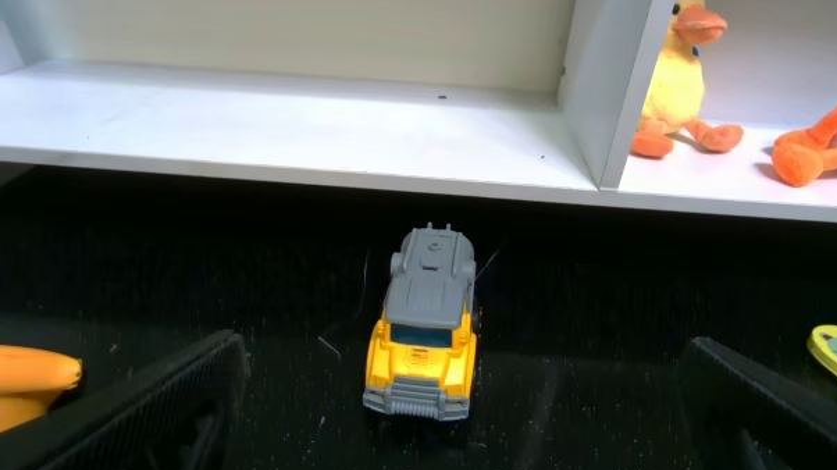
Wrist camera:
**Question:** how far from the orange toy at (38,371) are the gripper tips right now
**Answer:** 0.260 m

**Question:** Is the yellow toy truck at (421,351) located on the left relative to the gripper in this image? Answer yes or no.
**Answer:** yes

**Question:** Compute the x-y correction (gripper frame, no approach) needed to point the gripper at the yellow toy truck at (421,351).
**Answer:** left by 0.014 m / down by 0.088 m

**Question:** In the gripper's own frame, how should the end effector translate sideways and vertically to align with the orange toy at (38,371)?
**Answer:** left by 0.219 m / down by 0.101 m

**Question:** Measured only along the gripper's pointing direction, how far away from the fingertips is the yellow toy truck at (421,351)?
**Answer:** 0.110 m

